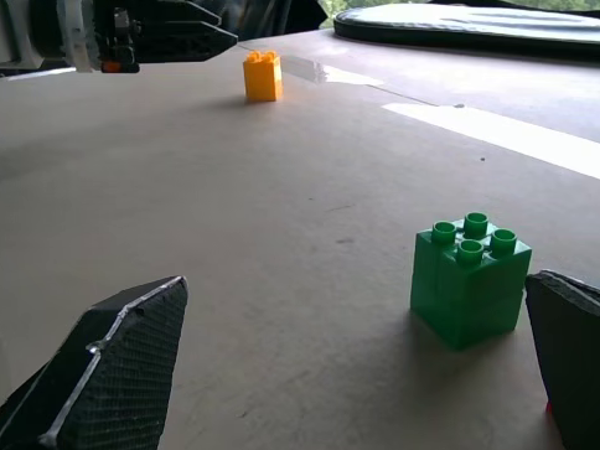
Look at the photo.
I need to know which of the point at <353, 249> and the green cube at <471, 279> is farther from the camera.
The point at <353, 249>.
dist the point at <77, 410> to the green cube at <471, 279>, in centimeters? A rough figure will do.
14 centimeters.
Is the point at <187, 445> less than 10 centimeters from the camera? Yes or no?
No.
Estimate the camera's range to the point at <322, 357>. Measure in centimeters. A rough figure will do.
19 centimeters.
